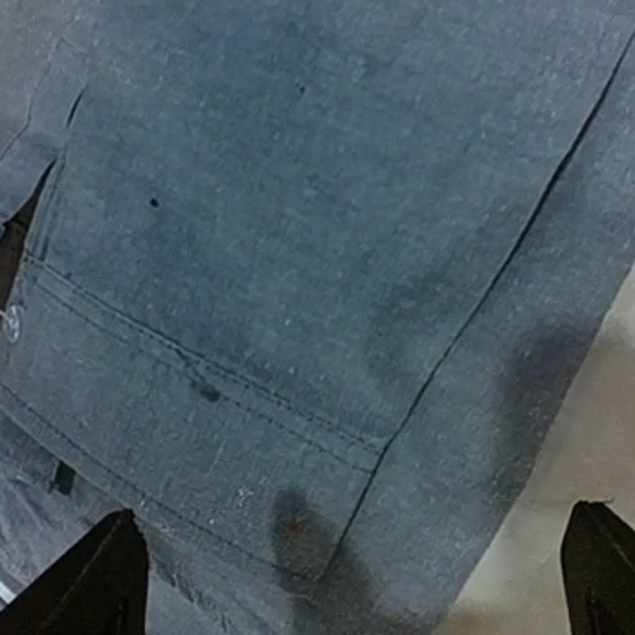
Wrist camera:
So how far away from us is the grey cloth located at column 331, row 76 in this picture? Answer: 15.3 cm
In the left-right direction, how far is the grey cloth from the fingers? Answer: left: 0.5 cm
